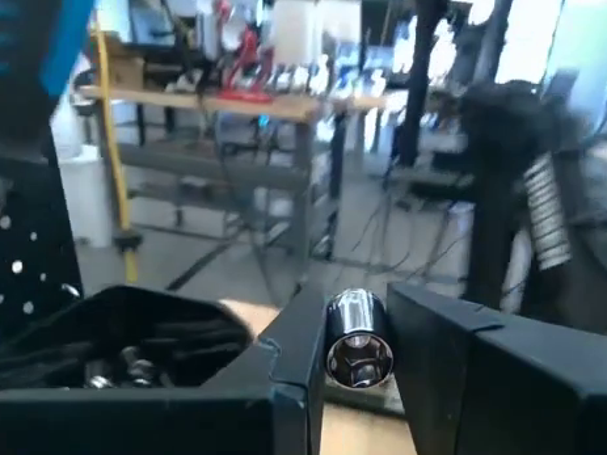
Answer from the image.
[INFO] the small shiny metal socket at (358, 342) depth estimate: 0.3 feet
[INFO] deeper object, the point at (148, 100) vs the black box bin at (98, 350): The point at (148, 100)
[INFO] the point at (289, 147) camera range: 7.2 feet
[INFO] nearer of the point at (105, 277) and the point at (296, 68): The point at (296, 68)
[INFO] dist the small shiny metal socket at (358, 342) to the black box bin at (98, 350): 0.7 feet
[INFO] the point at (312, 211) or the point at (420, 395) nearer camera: The point at (420, 395)
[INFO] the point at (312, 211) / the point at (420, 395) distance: 7.4 feet
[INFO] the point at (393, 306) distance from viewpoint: 0.3 feet
